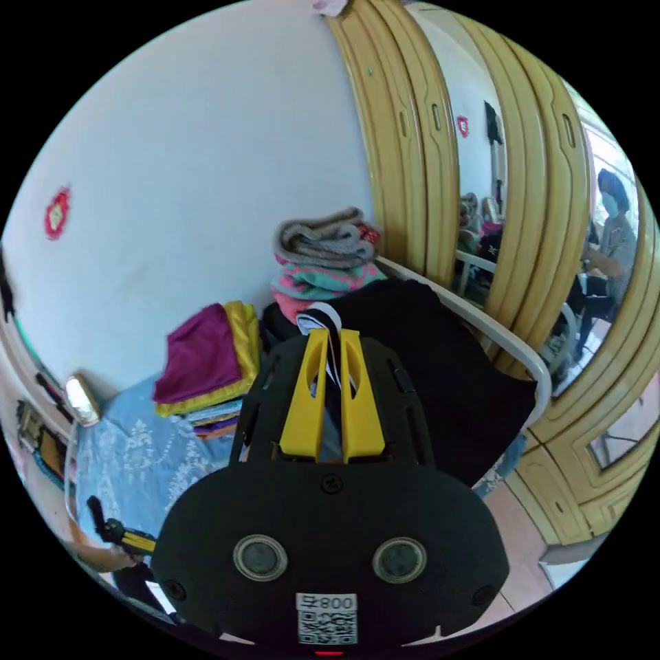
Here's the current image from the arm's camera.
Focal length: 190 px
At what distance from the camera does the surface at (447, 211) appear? ~54.7 cm.
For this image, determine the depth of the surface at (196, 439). ~53.7 cm.
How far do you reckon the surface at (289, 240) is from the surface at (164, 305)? ~67.6 cm.
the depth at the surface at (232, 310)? ~69.2 cm.
